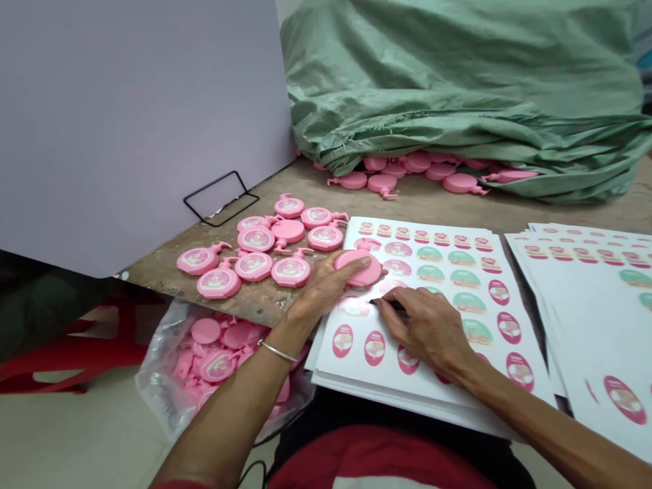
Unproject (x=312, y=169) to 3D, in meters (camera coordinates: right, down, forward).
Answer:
(-0.038, -0.275, 0.585)

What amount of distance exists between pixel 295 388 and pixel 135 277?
1.304 feet

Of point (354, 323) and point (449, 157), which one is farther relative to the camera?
point (449, 157)

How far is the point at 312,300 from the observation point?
0.252m

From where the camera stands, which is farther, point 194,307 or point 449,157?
point 449,157

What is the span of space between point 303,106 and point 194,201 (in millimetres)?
378

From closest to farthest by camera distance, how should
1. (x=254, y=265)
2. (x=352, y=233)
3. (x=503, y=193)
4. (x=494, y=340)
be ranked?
(x=494, y=340) → (x=254, y=265) → (x=352, y=233) → (x=503, y=193)

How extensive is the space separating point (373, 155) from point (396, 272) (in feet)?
1.164

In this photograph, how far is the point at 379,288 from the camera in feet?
1.073

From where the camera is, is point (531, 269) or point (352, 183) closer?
point (531, 269)

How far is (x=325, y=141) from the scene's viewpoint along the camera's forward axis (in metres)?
0.453

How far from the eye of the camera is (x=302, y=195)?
516 millimetres

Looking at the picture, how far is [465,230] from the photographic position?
1.323 feet

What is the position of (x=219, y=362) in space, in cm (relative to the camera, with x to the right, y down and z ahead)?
(-21.1, 31.0, 40.7)

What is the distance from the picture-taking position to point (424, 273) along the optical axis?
1.128 ft

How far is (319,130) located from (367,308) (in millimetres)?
513

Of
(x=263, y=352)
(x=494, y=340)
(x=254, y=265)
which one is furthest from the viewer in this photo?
(x=254, y=265)

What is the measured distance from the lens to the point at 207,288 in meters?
0.330

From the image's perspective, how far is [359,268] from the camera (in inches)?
11.18

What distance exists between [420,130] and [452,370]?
497 millimetres

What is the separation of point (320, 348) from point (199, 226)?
16.09 inches

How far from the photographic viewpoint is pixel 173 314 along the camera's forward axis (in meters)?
0.403

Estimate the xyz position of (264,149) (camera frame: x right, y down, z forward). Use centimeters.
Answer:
(-17.1, -34.8, 57.1)
